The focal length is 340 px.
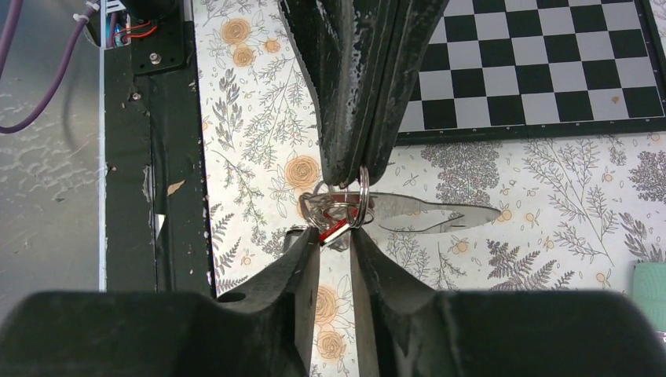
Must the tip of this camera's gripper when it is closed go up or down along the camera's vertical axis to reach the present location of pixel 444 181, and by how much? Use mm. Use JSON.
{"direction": "up", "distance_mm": 30}

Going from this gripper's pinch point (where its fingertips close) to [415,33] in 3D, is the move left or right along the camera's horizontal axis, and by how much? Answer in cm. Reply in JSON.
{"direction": "right", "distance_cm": 2.1}

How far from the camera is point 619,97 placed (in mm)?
362

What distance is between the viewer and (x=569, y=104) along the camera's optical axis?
365mm

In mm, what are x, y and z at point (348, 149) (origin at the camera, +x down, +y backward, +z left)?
(-12, -94, -3)

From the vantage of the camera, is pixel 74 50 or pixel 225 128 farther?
pixel 74 50

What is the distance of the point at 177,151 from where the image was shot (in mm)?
410

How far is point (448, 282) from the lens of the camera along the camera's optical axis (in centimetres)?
35.4

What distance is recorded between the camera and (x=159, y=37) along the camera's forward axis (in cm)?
44.1

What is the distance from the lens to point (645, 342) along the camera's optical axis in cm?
3.0

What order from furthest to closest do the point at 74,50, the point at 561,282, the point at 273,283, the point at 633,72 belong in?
1. the point at 74,50
2. the point at 633,72
3. the point at 561,282
4. the point at 273,283

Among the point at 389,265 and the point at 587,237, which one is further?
the point at 587,237

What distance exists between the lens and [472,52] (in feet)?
1.27

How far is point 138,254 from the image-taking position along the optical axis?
38.3 centimetres

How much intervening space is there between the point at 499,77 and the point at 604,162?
14.7 centimetres

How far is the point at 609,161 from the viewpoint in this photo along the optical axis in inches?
14.48

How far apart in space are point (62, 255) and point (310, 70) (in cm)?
43.0

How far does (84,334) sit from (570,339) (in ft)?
0.15

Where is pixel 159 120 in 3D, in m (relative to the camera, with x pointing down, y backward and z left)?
(-0.089, -0.420, 0.221)

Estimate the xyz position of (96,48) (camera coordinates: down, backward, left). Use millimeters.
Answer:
(-195, -453, 324)

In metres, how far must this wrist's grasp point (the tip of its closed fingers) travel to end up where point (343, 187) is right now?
0.05

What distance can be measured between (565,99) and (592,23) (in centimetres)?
10.4

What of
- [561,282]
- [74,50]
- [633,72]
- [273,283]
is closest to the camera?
[273,283]

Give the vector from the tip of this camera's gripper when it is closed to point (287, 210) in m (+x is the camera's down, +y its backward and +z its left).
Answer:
(0.003, -0.234, 0.054)

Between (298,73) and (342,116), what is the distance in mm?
356

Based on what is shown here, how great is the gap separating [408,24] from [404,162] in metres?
0.31

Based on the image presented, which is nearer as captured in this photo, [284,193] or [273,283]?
[273,283]
